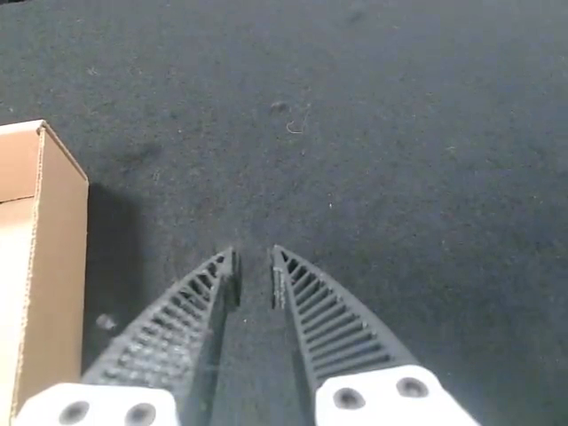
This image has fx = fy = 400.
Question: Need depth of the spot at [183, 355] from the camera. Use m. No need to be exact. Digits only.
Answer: 0.09

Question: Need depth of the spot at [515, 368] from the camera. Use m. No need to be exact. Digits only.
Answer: 0.17

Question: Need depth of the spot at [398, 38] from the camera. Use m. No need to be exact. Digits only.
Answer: 0.29

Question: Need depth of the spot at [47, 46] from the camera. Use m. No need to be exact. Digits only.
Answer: 0.31

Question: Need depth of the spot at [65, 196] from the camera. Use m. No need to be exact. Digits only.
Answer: 0.20

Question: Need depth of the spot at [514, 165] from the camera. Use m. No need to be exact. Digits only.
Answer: 0.23

